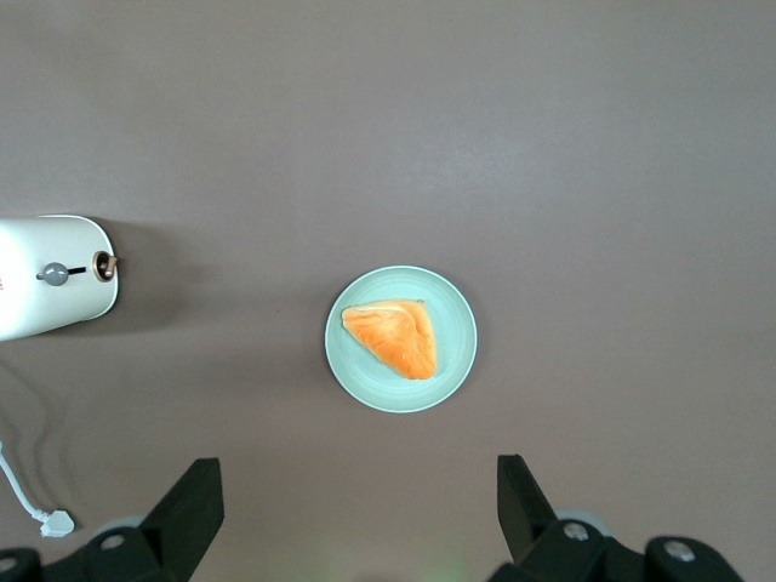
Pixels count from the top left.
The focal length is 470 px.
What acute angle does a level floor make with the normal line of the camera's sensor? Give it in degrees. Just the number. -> 82
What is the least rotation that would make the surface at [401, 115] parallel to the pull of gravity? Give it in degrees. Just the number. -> 90
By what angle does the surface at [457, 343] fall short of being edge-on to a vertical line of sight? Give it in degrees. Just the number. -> 84
